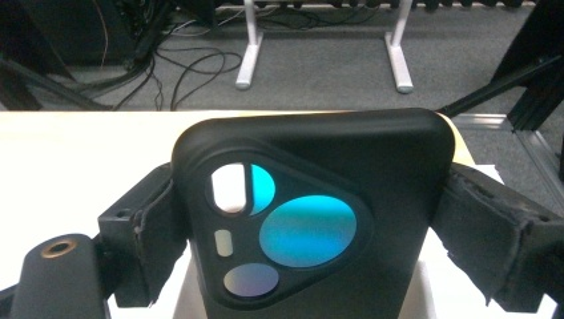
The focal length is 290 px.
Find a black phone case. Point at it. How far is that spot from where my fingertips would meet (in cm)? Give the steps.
Where the fingertips would meet: pixel (304, 175), depth ~ 11.2 cm
Black phone case: pixel (313, 219), depth ~ 8.3 cm
Ahead = object depth - fingertip depth = 8.3 - 11.2 = -2.9 cm
Right of the fingertips ~ 0.0 cm
Down from the fingertips ~ 1.1 cm
Straight-line distance = sqrt(ahead**2 + right**2 + down**2) = sqrt((-2.9)**2 + 0.0**2 + 1.1**2) = 3.1 cm
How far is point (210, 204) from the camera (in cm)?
7.8
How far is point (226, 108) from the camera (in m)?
1.311
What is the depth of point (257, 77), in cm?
144.4
